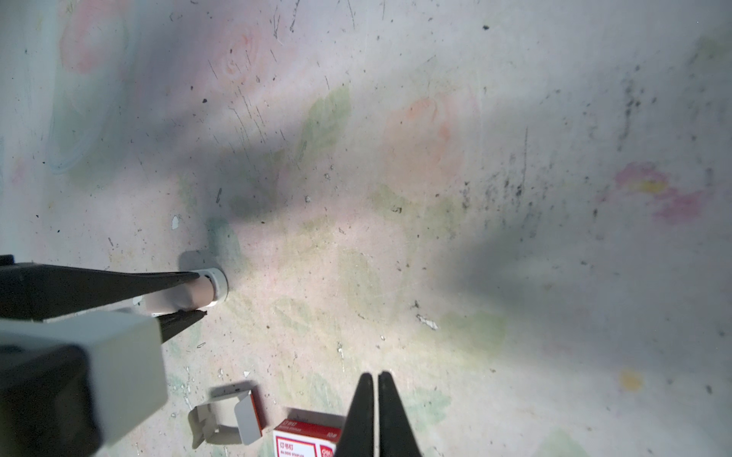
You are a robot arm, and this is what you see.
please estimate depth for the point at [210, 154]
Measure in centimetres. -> About 20.2 centimetres.
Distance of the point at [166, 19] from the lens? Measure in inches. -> About 8.5 inches.
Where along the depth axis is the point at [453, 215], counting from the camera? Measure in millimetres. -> About 127 millimetres.
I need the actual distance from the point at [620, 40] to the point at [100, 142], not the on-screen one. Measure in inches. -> About 16.8 inches.
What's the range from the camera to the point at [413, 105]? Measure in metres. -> About 0.133 metres.
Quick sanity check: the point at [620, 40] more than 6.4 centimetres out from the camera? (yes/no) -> Yes.
